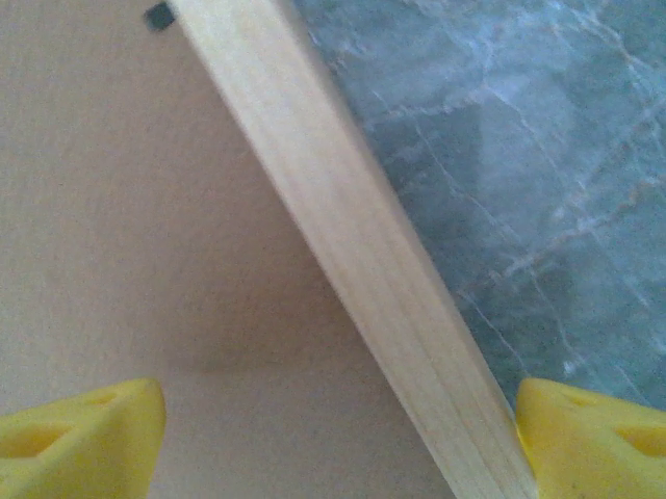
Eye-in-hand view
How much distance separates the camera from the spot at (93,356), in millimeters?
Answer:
The depth is 130 mm.
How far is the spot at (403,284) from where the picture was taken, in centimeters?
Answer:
Close to 8.6 cm.
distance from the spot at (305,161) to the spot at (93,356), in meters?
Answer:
That's roughly 0.101 m.
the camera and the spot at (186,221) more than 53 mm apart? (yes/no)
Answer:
Yes.
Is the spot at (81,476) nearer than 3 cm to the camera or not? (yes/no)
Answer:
No.
